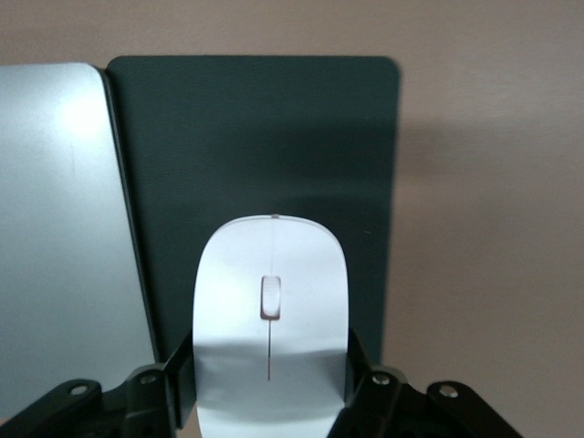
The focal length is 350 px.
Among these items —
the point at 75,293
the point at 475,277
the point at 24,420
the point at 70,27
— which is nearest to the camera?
the point at 24,420

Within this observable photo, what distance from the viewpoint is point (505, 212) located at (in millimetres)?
221

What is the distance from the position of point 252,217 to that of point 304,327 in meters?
0.044

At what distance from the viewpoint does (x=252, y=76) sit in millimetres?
194

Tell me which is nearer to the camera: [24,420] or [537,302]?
[24,420]

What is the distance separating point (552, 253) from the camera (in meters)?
0.229

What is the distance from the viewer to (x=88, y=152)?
0.624 ft

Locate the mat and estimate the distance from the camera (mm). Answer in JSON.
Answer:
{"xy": [255, 138], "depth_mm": 202}

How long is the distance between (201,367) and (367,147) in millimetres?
146

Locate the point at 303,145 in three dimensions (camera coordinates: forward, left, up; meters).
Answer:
(0.205, -0.005, 0.045)

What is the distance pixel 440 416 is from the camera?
0.098m

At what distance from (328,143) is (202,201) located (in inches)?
3.20

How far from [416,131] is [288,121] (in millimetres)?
75

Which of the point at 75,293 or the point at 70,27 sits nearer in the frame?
the point at 70,27

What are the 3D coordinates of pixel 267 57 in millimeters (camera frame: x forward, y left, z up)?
(192, 15, 90)

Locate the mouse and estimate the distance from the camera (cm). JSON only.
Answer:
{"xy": [272, 301], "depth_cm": 12.6}

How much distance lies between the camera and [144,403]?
96mm

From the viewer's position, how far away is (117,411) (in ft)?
0.341

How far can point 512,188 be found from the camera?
0.217 m
